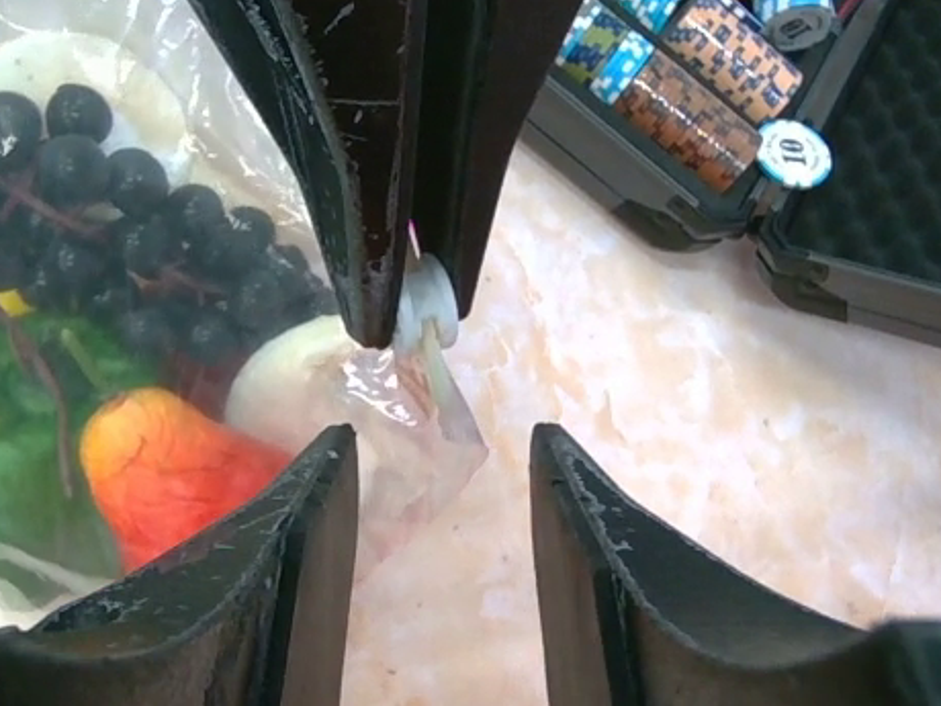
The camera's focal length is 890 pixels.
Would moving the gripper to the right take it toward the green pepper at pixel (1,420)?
no
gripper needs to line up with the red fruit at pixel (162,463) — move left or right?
left
